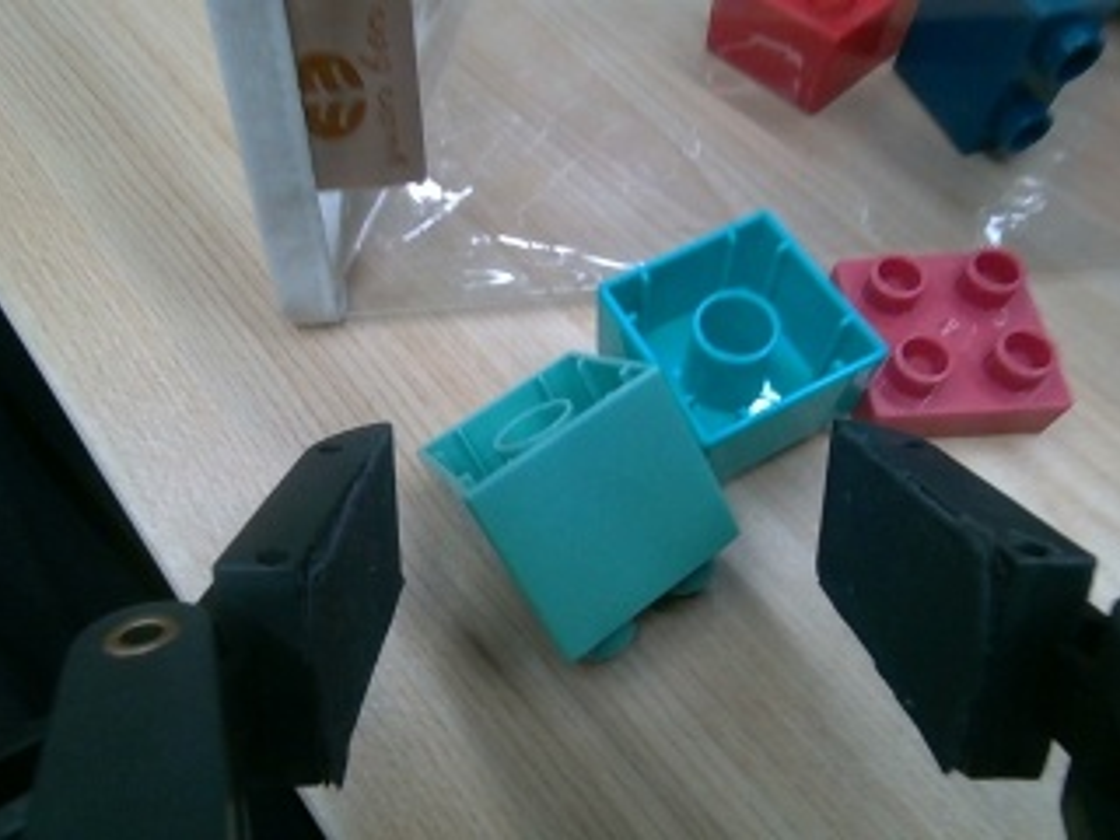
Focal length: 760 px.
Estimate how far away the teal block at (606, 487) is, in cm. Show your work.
Actual size: about 3.0 cm
Endpoints: (504, 560), (687, 430)
Size in the image = sqrt((687 - 504)^2 + (560 - 430)^2) = 224 px
Depth = focal length * actual size / size in the image = 760 * 3.0 / 224 = 10.2 cm
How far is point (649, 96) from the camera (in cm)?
16.7
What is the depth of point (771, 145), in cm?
15.9
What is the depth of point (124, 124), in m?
0.173
